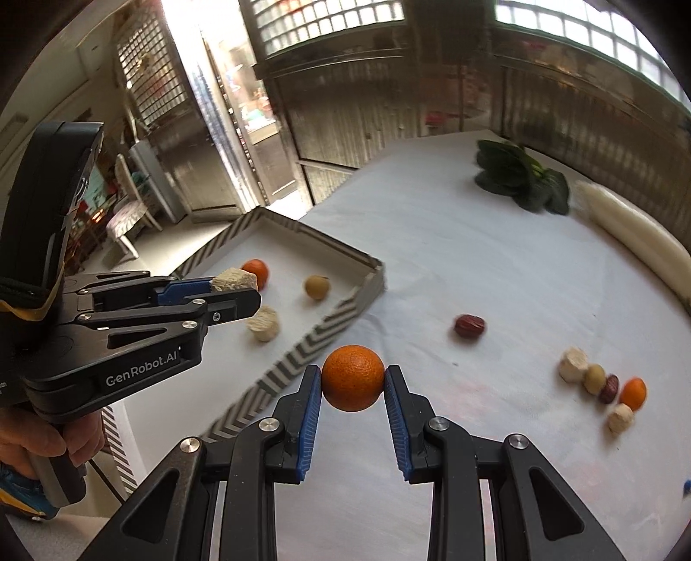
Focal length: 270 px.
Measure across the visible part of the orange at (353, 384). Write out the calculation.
True size ≈ 3.1 cm
Edges: (353, 345), (353, 411)
Size in the image = 411 − 345 = 66 px
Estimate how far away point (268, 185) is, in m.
1.891
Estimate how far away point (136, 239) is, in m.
2.397
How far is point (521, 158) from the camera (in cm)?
27.7
